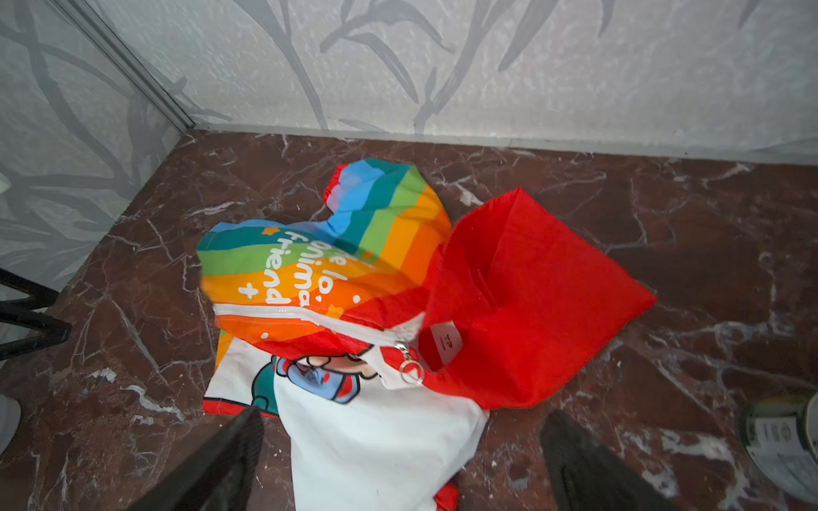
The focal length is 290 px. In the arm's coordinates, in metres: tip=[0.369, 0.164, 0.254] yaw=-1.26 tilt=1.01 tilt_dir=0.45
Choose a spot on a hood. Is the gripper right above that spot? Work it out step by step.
Hood: pixel (531, 288)
Where the gripper would land: (446, 431)
Error right in the image: about 0.106 m
Error up in the image: about 0.131 m
Image right, in the arm's axes = (cos(yaw), sin(yaw)) = (cos(-1.26), sin(-1.26)) = (0.306, -0.952)
Image up, in the arm's axes = (-sin(yaw), cos(yaw)) = (0.952, 0.306)
Move = error right * image right + error up * image up = 0.106 * (0.306, -0.952) + 0.131 * (0.952, 0.306) = (0.157, -0.061) m
New position = tip + move = (0.369, 0.164) + (0.157, -0.061) = (0.526, 0.103) m
Distance to move = sqrt(0.157^2 + (-0.061)^2) = 0.168 m
Lined up (within 0.02 m)? 0.168 >= 0.02, so no
